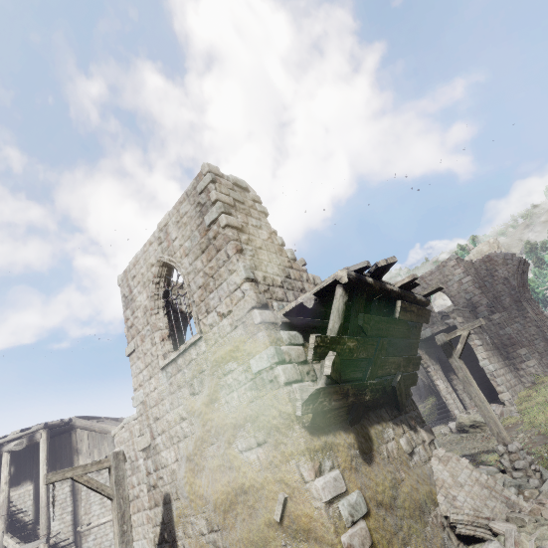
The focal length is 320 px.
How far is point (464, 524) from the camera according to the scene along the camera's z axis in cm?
720

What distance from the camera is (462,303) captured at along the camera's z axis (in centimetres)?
2570

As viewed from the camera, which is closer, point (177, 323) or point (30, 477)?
point (177, 323)

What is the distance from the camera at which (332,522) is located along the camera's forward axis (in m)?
5.06

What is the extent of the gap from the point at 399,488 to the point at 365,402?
6.19 ft

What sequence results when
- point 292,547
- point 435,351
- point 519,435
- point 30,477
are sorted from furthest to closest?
point 435,351 > point 30,477 > point 519,435 > point 292,547

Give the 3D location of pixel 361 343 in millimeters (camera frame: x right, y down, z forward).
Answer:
(1905, 1551, 6998)

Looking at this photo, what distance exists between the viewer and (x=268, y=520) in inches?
228

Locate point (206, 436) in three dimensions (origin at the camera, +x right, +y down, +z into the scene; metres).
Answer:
(-1.62, 3.87, 7.31)

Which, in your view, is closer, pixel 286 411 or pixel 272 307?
pixel 286 411

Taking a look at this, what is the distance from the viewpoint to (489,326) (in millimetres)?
24233

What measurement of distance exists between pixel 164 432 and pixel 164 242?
18.6 feet

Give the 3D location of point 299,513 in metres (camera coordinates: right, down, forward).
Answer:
(0.44, 4.22, 5.38)

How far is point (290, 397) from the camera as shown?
6096mm

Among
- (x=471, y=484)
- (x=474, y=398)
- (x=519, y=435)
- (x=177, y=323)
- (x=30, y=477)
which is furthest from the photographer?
(x=30, y=477)

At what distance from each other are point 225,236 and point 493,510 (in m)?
9.27

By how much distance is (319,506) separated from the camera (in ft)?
17.0

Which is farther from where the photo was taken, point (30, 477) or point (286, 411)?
point (30, 477)

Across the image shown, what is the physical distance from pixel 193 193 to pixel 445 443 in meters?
19.1

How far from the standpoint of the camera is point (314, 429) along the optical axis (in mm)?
5998

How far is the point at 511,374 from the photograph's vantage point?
71.3 ft

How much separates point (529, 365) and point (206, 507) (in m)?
24.5

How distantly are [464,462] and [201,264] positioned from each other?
29.3 feet
